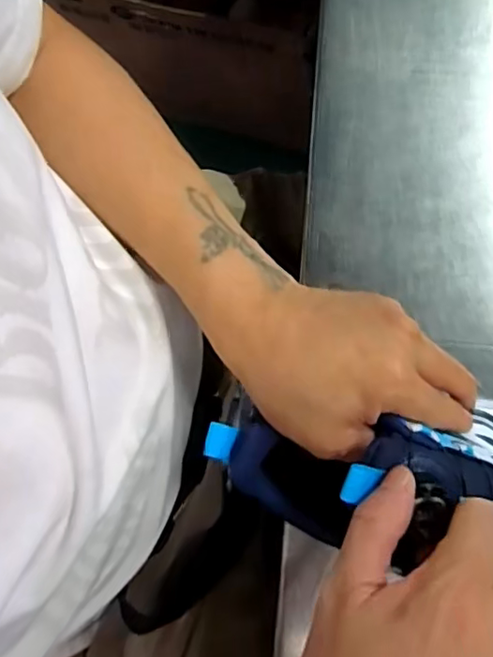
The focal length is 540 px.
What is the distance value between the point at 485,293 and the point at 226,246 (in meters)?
0.203

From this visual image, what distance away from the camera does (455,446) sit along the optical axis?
1.054 ft

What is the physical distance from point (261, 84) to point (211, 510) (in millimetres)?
572

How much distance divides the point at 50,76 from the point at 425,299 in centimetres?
29.8

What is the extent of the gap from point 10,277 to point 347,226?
243 mm

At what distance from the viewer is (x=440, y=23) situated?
39.0 centimetres

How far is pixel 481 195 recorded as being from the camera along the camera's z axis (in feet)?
1.275

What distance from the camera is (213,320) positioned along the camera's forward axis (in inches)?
12.48

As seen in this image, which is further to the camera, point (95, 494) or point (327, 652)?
point (95, 494)

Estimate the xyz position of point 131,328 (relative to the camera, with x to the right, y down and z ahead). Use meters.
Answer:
(-0.063, -0.007, 0.330)

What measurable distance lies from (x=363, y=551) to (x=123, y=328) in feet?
0.535

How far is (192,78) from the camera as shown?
79.8 centimetres

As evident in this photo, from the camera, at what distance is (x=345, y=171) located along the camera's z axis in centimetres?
40.7

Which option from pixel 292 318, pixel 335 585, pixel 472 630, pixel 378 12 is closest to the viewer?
pixel 472 630

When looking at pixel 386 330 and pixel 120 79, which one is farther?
pixel 120 79

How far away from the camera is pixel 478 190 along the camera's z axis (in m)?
0.389

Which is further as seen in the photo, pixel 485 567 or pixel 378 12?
pixel 378 12

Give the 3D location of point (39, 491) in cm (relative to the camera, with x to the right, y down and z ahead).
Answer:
(-9.2, 6.5, 29.5)

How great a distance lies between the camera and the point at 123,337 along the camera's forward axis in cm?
32.6

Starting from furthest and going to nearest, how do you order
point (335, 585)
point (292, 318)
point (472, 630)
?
point (292, 318)
point (335, 585)
point (472, 630)

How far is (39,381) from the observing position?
283 mm

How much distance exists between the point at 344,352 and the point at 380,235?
0.492ft

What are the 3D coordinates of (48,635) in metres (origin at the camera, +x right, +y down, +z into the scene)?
(-0.099, 0.146, 0.356)
